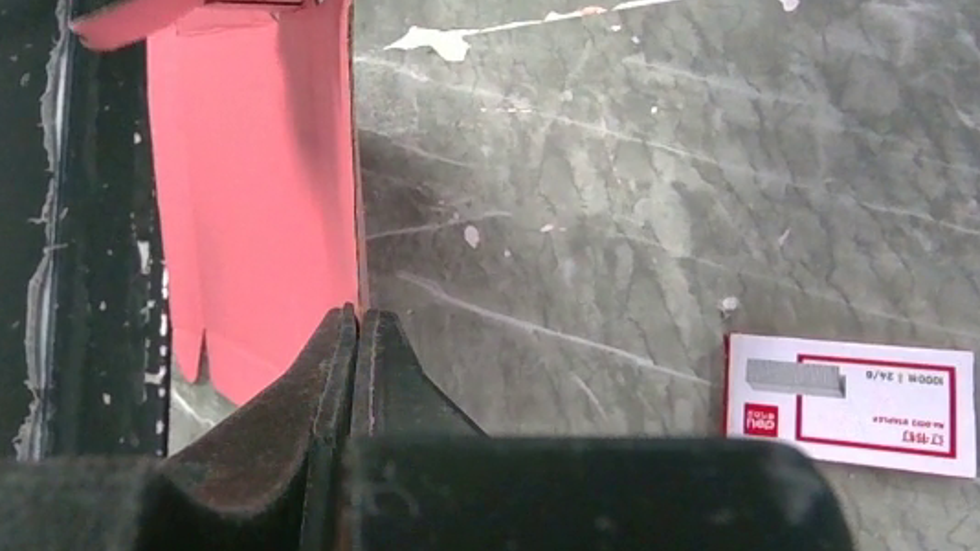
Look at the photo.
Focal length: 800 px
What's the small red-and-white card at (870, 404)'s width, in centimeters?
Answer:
3.6 cm.
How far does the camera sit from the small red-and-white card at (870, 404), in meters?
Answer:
0.240 m.
